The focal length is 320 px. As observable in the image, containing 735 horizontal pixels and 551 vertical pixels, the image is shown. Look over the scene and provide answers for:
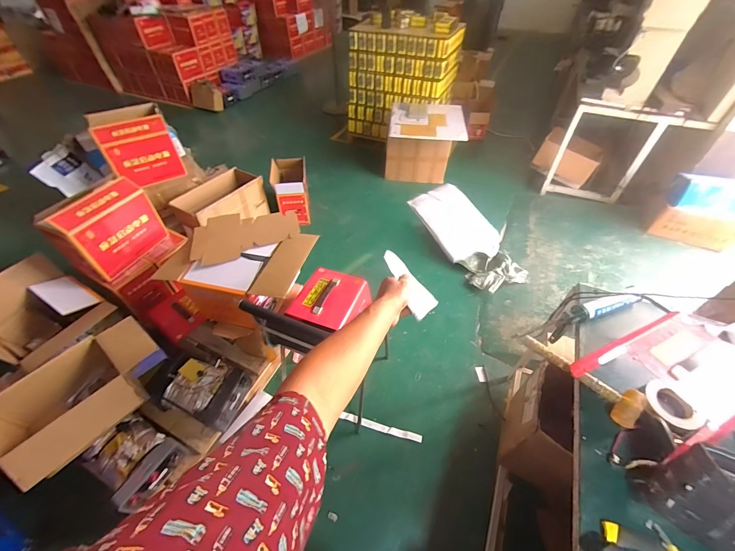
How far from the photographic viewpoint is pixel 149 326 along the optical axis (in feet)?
4.98

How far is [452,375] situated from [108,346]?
1506mm

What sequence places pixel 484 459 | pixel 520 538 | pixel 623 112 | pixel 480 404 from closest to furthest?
pixel 520 538 < pixel 484 459 < pixel 480 404 < pixel 623 112

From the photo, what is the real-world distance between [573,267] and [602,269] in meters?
0.16

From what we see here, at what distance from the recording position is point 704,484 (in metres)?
0.58

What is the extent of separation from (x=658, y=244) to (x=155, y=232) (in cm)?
307.1

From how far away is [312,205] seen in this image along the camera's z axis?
110.19 inches

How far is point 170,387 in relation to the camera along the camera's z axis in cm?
126.7

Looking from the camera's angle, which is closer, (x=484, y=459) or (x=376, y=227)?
(x=484, y=459)

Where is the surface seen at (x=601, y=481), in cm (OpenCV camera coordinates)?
(51.9, 45.6, 70.2)

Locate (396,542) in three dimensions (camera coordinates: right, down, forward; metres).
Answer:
(0.109, 1.003, 1.190)

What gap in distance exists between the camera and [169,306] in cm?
155.0

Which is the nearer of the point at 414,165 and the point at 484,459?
the point at 484,459

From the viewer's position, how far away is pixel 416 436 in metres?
1.43

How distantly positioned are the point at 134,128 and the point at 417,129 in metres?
1.89

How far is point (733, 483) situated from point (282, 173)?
265.6 cm

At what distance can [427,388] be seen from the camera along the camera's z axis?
61.33 inches

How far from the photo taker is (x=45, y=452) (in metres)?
0.89

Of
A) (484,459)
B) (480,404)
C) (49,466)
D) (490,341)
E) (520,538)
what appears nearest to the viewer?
(49,466)

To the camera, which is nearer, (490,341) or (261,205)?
(490,341)

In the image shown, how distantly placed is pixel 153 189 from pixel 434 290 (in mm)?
1824

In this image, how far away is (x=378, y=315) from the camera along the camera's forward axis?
0.53 m

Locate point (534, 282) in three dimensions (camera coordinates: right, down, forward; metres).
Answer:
(1.064, 0.044, 2.016)
